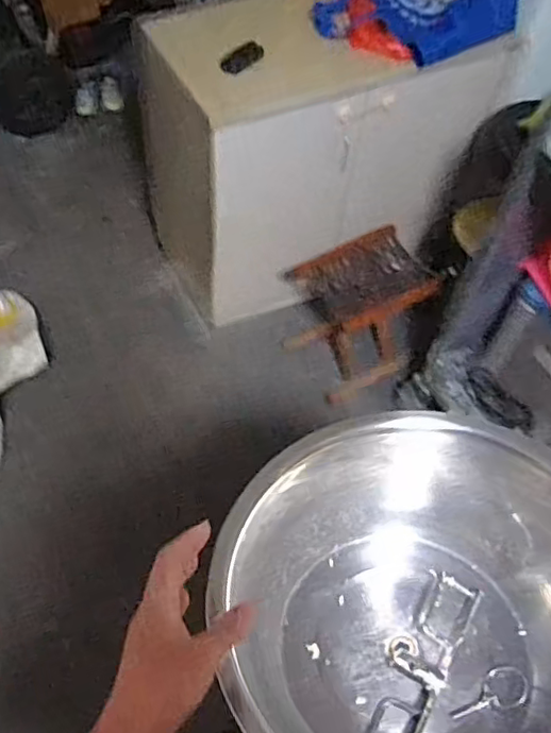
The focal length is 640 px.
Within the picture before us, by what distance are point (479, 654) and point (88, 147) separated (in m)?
2.392

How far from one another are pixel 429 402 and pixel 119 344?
0.888m

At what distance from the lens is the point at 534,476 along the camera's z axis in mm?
698

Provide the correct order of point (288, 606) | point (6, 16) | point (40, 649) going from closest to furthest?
point (288, 606) → point (40, 649) → point (6, 16)

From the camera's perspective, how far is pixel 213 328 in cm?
178.8

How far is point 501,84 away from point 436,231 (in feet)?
1.277

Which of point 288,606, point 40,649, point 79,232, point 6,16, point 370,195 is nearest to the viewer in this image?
point 288,606

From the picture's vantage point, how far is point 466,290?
154.2cm

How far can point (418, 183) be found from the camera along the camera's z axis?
1849mm

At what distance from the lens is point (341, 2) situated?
5.163ft

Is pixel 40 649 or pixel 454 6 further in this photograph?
pixel 454 6

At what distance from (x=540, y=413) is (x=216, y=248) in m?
0.876

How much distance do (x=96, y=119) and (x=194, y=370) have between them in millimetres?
1265

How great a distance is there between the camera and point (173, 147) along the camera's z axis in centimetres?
171.4

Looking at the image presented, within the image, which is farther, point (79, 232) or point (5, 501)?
point (79, 232)

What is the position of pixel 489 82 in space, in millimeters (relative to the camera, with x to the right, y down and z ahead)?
(515, -679, 1708)

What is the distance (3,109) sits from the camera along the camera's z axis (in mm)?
2511

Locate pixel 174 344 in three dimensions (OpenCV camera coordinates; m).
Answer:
(-0.284, -0.056, 1.787)

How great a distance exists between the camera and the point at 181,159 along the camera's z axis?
1.723 metres

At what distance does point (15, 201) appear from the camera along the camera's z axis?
2.105 m

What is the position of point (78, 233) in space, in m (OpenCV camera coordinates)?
(-0.638, -0.422, 2.078)

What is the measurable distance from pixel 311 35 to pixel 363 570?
4.103ft
